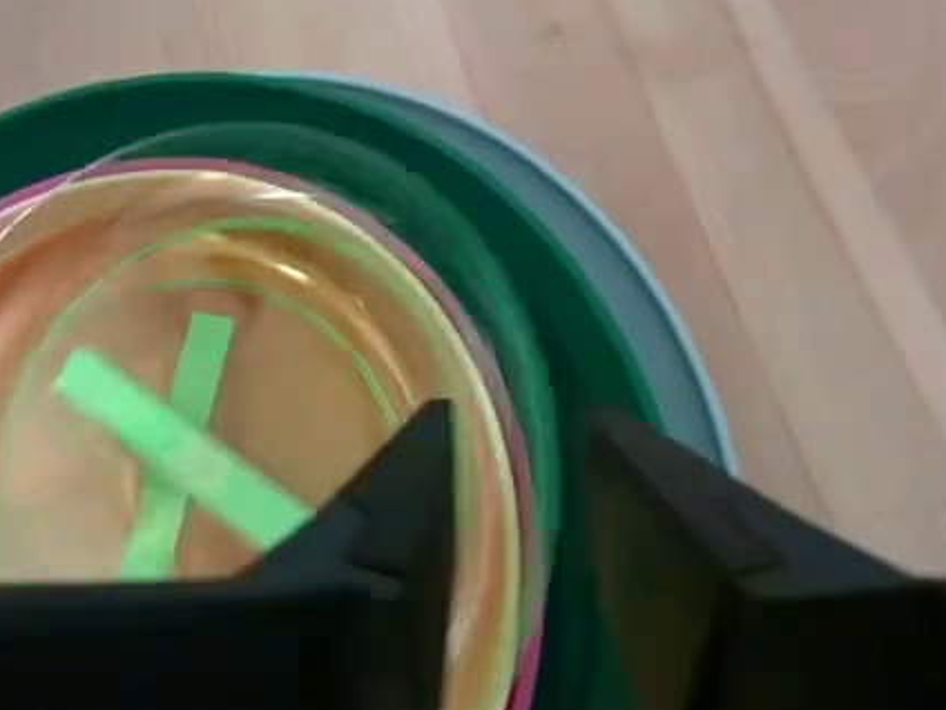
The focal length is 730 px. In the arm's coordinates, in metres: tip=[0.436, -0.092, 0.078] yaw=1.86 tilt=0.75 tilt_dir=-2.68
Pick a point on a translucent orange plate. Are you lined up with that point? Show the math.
Translucent orange plate: at (175, 436)
Spot straight below the gripper: (526, 485)
Offset right in the picture ≈ -0.084 m
Offset up in the picture ≈ 0.016 m
Picture right, in the arm's axes = (cos(yaw), sin(yaw)) = (cos(1.86), sin(1.86)) = (-0.285, 0.958)
Picture up, in the arm's axes = (-sin(yaw), cos(yaw)) = (-0.958, -0.285)
Move = offset right * picture right + offset up * picture up = -0.084 * (-0.285, 0.958) + 0.016 * (-0.958, -0.285) = (0.009, -0.085) m
New position = tip + move = (0.436, -0.092) + (0.009, -0.085) = (0.445, -0.177) m
Distance to move = sqrt(0.009^2 + (-0.085)^2) = 0.085 m
Lined up (within 0.02 m)? 0.085 >= 0.02, so no
